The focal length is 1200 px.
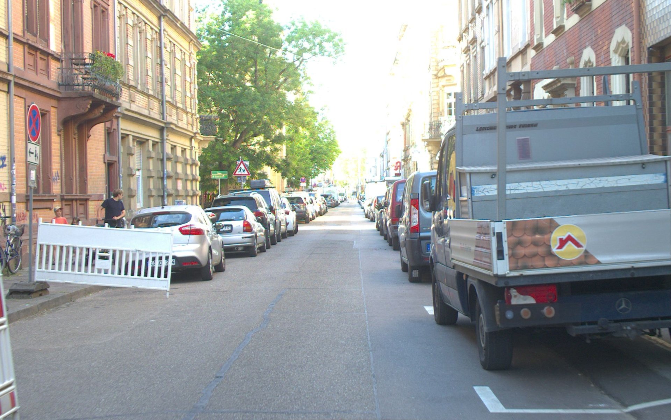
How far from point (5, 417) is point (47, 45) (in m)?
20.4

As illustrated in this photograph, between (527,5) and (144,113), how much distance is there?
1255cm

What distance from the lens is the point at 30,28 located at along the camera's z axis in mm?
25734

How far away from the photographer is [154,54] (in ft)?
136

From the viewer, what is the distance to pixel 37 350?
12.2 m

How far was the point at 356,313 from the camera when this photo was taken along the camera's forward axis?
15126 millimetres

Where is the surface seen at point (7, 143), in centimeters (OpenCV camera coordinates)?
(-651, -124, 2393)

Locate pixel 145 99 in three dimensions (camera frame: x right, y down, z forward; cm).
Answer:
(-609, -341, 3874)

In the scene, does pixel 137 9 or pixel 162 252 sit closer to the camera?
pixel 162 252

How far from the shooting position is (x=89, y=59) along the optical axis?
28985 mm

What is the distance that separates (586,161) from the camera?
37.1ft

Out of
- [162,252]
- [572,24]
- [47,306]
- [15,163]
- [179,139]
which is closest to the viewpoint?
[47,306]

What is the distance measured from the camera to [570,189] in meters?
10.9

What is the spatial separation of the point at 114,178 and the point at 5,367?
26615mm

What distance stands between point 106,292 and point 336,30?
155ft

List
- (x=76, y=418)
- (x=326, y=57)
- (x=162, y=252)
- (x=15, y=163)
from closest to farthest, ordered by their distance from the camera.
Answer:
(x=76, y=418) → (x=162, y=252) → (x=15, y=163) → (x=326, y=57)

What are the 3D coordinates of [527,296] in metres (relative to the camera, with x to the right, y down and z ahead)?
(1.50, 0.69, 9.20)

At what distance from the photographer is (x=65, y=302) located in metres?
18.3

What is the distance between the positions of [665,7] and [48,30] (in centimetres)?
1437

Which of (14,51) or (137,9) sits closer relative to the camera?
(14,51)

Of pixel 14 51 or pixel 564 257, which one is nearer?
pixel 564 257

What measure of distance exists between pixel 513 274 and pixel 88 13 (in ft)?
80.6

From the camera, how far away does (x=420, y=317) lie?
1435 centimetres
